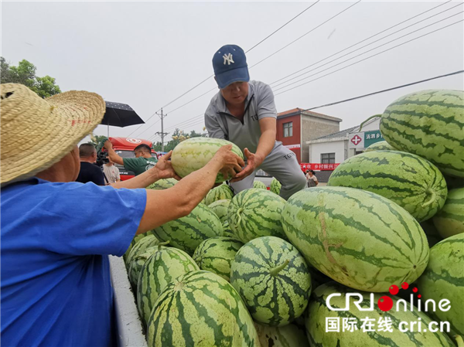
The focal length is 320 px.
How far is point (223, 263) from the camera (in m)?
0.960
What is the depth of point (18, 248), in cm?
66.0
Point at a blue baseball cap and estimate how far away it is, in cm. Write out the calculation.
Position in the image: (230, 66)
Endpoints: (230, 45), (230, 83)
Size in the image = 83 - 45 = 38 px
True size ≈ 17.8 cm
Distance from the camera = focal length * true size / size in the image = 320 * 17.8 / 38 = 149.9 cm
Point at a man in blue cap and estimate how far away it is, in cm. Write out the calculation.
Position in the image: (250, 124)
Endpoints: (217, 51), (284, 198)
Size in the image = sqrt((284 - 217)^2 + (198 - 51)^2) = 162 px
True size ≈ 86.1 cm
Distance from the camera = focal length * true size / size in the image = 320 * 86.1 / 162 = 170.1 cm
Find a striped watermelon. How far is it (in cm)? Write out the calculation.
Position in the image: (356, 236)
Endpoints: (284, 209), (425, 264)
Size in the image = sqrt((425 - 284)^2 + (264 - 209)^2) = 151 px
True size ≈ 35.9 cm
Distance from the camera = focal length * true size / size in the image = 320 * 35.9 / 151 = 76.1 cm
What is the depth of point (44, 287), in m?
0.698
